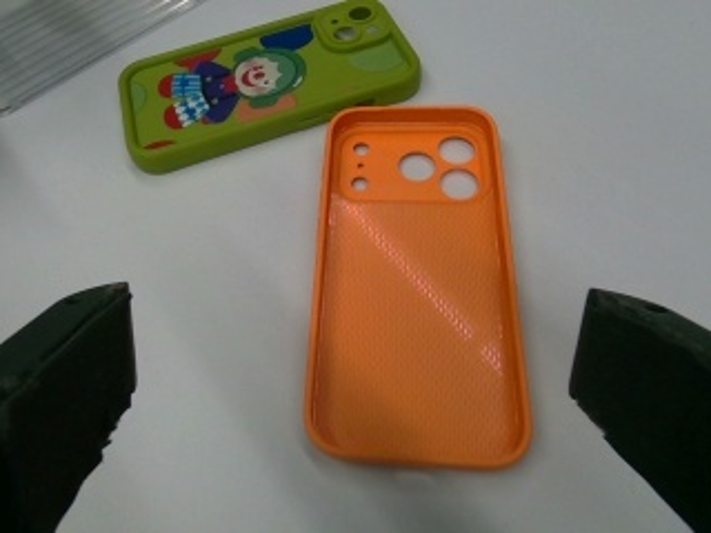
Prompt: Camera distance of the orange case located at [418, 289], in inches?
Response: 7.6 in

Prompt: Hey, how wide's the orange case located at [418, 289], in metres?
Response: 0.077 m

